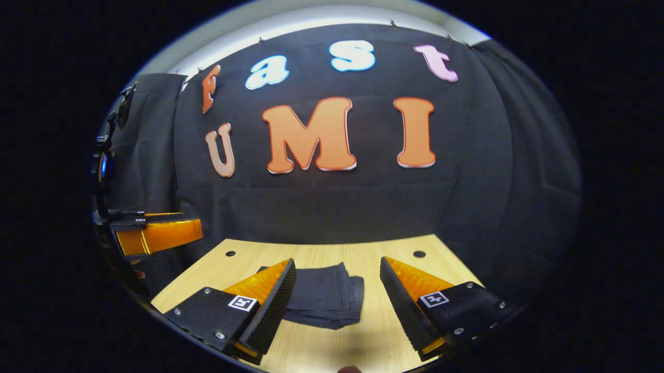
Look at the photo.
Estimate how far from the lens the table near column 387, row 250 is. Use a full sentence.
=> Seen from the camera, the table near column 387, row 250 lies at a depth of 62.1 centimetres.
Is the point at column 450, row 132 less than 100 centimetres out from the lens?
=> yes
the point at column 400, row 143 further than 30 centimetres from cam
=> yes
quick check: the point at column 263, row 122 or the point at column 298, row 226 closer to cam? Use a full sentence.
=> Comparing the point at column 263, row 122 with the point at column 298, row 226, the nearer to the camera is the point at column 263, row 122.
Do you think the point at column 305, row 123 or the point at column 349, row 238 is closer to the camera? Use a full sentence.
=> Between the point at column 305, row 123 and the point at column 349, row 238, the lens is nearest to the point at column 305, row 123.
